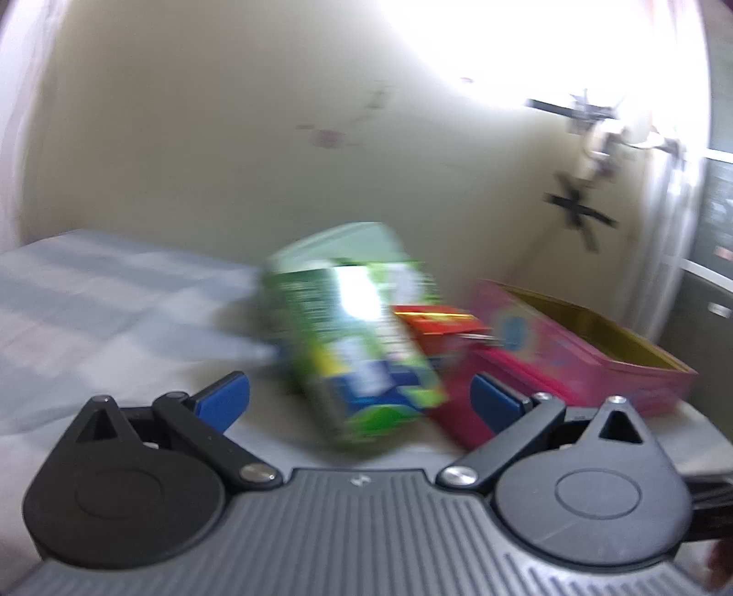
ok so pixel (157, 385) and pixel (230, 30), which one is further away from the camera in this shot
pixel (230, 30)
ok so pixel (151, 362) and pixel (392, 115), which one is further away from the camera in this shot
pixel (392, 115)
ok so pixel (396, 519) and pixel (179, 299), which one is further away from the camera in this shot
pixel (179, 299)
